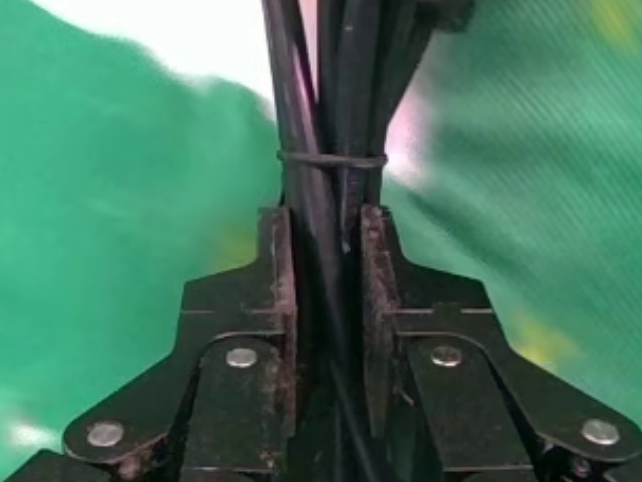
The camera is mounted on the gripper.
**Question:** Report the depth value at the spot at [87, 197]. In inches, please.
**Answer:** The camera is 8.9 in from the spot at [87, 197].

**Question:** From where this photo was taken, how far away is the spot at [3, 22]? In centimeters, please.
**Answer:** It's roughly 22.8 cm from the lens.

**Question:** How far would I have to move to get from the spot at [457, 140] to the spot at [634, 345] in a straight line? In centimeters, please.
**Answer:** Roughly 5.9 cm.

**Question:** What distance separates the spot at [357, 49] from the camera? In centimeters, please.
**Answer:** Maybe 14.9 cm.

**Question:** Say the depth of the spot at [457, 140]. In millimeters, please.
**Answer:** Looks like 208 mm.

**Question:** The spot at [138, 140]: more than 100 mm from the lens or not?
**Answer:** Yes.

